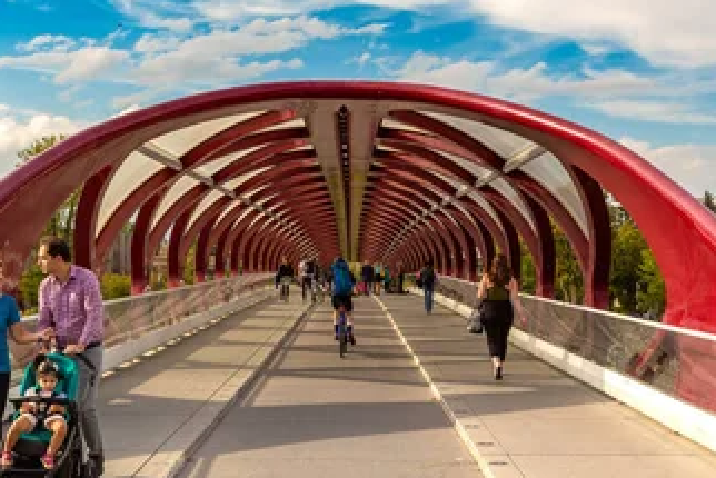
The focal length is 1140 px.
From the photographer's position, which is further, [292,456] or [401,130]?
[401,130]

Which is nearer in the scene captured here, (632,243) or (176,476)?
(176,476)

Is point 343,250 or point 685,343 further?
point 343,250

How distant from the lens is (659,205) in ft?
40.0

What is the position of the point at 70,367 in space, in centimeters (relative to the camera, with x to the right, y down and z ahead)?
(-169, 76, 661)

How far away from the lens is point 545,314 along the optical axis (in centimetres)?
1733

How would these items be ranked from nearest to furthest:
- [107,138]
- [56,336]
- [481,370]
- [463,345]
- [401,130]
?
[56,336], [107,138], [481,370], [463,345], [401,130]

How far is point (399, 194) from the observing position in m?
39.7

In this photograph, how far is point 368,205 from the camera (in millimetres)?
47854

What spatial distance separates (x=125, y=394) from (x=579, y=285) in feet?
209

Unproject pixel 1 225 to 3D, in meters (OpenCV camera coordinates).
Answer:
(-3.60, -0.14, 11.36)

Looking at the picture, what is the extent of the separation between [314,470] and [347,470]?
9.3 inches

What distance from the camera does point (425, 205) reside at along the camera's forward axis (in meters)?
39.6

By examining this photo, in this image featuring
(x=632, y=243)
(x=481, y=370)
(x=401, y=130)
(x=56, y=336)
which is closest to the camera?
(x=56, y=336)

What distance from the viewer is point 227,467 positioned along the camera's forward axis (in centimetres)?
807

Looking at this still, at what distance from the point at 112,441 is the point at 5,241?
3.67 metres

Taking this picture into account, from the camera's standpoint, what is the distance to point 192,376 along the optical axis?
45.9 feet

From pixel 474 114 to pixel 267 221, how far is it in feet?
135

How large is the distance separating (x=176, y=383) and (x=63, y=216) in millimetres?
46688

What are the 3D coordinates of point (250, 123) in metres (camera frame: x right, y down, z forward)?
(-2.05, -2.19, 21.59)

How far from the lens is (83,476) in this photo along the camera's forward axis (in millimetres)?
6603

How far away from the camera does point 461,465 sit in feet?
27.3

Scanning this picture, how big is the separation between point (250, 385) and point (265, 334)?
29.5 ft
